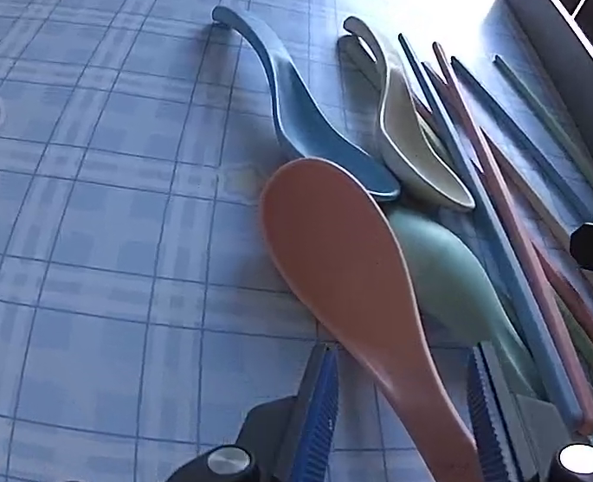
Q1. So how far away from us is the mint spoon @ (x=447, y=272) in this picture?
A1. About 17 centimeters.

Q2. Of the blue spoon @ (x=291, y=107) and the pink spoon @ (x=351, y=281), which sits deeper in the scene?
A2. The blue spoon, it's more distant.

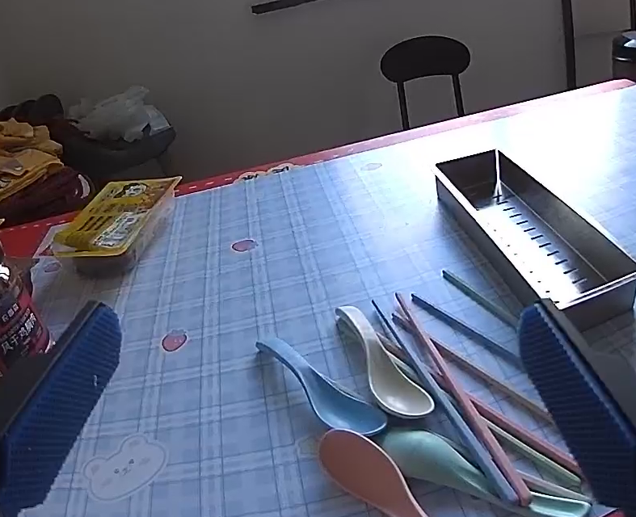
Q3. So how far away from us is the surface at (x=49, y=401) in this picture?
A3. About 8 centimeters.

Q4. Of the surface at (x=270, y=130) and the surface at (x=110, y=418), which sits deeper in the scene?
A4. The surface at (x=270, y=130), it's more distant.

